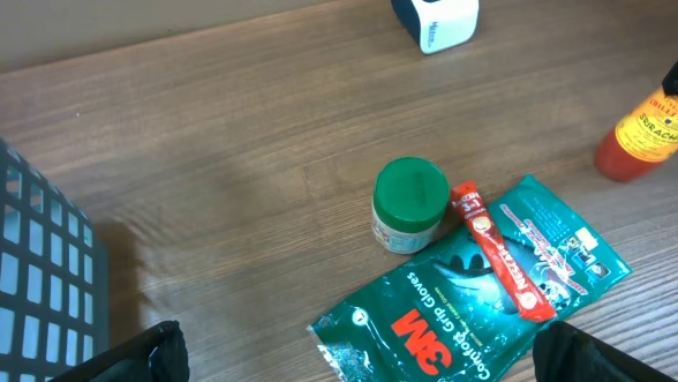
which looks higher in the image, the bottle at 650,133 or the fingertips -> the bottle at 650,133
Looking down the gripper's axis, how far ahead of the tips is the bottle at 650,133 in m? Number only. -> 0.284
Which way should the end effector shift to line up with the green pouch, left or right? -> right
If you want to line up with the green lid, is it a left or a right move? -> right
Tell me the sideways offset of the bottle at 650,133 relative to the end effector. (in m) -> right: 0.275
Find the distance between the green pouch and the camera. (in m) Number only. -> 0.334
